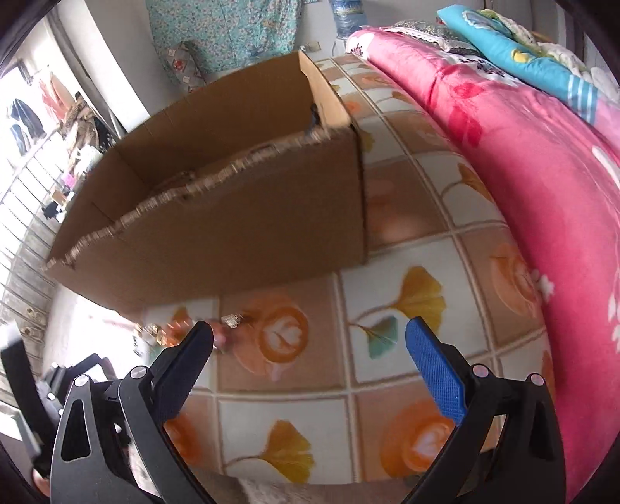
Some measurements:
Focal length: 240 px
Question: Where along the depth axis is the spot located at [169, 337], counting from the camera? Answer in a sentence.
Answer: The camera sees the spot located at [169, 337] at a depth of 17.8 centimetres.

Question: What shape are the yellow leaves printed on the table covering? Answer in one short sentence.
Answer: They are fan-shaped.

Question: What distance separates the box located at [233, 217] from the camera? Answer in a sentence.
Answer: The box located at [233, 217] lies at roughly 11.1 centimetres from the camera.

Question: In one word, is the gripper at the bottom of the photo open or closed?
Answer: Open

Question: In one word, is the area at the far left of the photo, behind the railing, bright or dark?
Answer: Bright

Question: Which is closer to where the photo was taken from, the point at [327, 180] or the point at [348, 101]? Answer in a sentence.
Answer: Between the point at [327, 180] and the point at [348, 101], the one that comes first in depth is the point at [327, 180].

